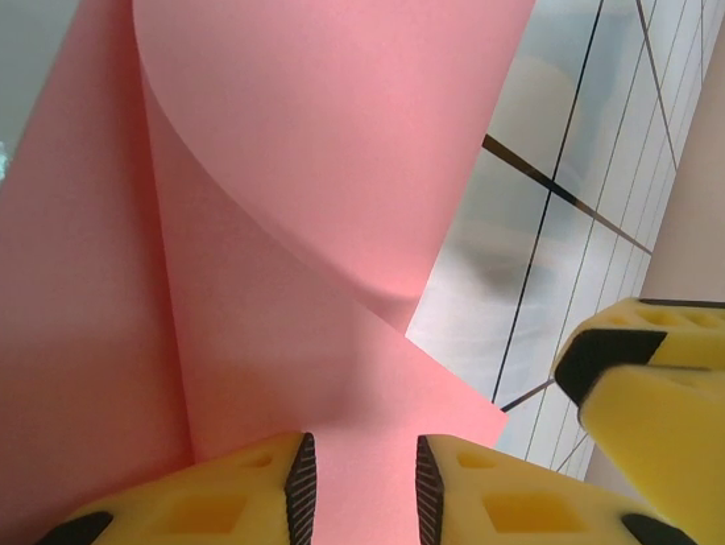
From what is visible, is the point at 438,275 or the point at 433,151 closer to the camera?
the point at 433,151

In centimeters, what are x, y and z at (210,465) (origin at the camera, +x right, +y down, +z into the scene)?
(-2.3, 2.9, 7.8)

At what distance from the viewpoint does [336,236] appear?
0.099 m

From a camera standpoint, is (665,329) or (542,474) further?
(665,329)

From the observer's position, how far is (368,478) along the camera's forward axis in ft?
0.375

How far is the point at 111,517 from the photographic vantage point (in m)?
0.064

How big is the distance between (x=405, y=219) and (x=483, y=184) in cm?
4.4

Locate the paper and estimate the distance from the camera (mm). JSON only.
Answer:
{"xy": [335, 147], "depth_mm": 92}

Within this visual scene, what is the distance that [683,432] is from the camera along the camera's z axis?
0.319ft

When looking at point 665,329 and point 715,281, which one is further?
point 715,281

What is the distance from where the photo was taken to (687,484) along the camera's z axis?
96 millimetres

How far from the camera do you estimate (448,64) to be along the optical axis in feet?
0.382

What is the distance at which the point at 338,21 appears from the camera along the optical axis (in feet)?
0.277

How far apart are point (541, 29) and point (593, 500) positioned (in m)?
0.139

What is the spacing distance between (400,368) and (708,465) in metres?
0.060

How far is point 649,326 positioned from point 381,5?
99mm

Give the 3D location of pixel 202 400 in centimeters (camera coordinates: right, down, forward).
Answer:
(-2.5, 2.0, 8.1)

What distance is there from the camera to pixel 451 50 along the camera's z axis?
0.379 ft
